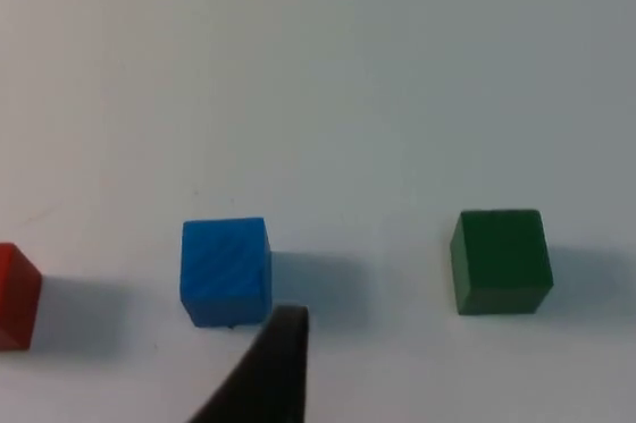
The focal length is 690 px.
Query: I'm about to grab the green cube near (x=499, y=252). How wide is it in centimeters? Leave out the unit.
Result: 6.1
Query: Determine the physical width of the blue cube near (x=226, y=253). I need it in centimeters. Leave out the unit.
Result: 5.3
